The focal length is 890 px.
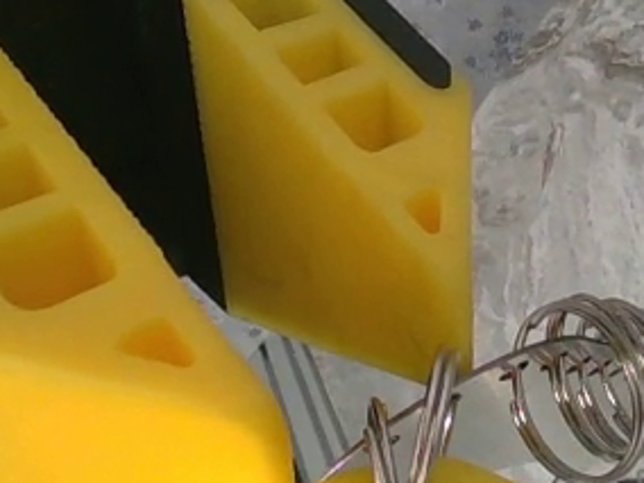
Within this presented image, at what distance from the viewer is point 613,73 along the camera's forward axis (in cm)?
59.2

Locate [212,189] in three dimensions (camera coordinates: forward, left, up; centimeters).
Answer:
(13.8, 1.7, 0.8)

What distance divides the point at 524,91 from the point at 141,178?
0.557 m

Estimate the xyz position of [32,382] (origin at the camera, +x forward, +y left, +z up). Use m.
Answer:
(0.080, 0.025, -0.012)

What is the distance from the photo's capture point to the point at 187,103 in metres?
0.134

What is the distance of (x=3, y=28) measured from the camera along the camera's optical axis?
0.423 ft

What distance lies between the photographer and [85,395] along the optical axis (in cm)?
8.0

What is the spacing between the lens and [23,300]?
0.298 feet

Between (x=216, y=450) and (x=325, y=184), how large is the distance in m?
0.037

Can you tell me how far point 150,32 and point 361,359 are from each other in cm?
6.0

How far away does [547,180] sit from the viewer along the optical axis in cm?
60.7

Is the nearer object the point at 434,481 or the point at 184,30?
the point at 434,481

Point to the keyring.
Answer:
(642,388)

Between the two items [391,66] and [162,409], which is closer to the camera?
[162,409]

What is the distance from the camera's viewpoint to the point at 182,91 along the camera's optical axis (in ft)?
0.439

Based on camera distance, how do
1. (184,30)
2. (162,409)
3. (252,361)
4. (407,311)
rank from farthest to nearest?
(252,361), (184,30), (407,311), (162,409)

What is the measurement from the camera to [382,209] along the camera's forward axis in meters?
0.100

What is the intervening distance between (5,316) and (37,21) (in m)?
0.064
